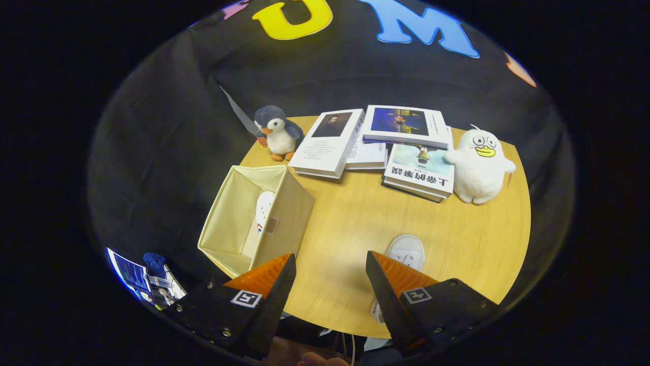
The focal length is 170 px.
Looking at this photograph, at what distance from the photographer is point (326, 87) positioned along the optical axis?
57.8 centimetres

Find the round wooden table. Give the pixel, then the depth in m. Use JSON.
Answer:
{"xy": [355, 218], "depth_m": 0.407}

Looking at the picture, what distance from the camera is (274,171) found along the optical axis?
347 millimetres

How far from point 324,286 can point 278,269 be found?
0.303m

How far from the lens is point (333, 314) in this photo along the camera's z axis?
28.9 centimetres

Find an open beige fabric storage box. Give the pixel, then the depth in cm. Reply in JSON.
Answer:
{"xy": [284, 213], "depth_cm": 33.4}

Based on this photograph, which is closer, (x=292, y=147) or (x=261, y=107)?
(x=292, y=147)

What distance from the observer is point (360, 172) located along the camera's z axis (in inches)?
18.62

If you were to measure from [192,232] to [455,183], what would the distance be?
1328 millimetres

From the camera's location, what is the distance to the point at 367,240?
369 mm

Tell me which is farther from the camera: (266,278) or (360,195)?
(360,195)

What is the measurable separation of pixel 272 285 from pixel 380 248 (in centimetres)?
31.6

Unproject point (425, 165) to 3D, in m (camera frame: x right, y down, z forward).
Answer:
(0.222, -0.065, 0.343)

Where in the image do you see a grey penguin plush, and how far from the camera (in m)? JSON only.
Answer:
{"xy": [277, 132], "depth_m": 0.477}

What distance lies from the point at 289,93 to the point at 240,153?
61.6cm

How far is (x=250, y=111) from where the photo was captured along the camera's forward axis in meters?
0.891

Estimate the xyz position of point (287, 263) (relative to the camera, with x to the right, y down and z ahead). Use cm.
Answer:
(-3.6, 7.1, 12.4)

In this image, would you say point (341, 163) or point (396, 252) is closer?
point (396, 252)

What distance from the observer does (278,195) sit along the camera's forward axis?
12.18 inches

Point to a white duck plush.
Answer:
[480,165]

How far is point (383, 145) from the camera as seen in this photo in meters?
0.408
